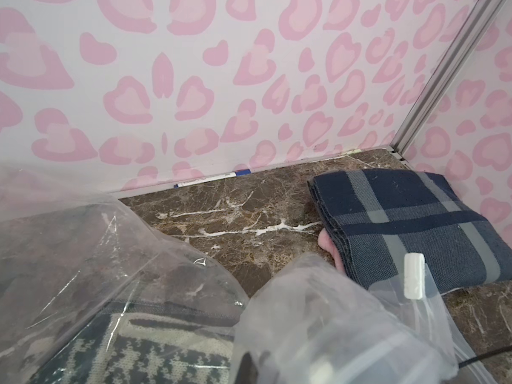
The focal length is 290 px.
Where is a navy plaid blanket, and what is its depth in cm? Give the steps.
Pixel: (389, 213)
Endpoints: (324, 226), (497, 234)
Apparent size = sqrt((497 - 324)**2 + (234 - 226)**2) = 173 px
True size ~ 28.0 cm
Distance from the camera = focal length * true size / apparent size = 290 * 28.0 / 173 = 46.9 cm
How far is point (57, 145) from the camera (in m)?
0.367
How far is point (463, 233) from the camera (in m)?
0.429
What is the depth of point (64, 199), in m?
0.406
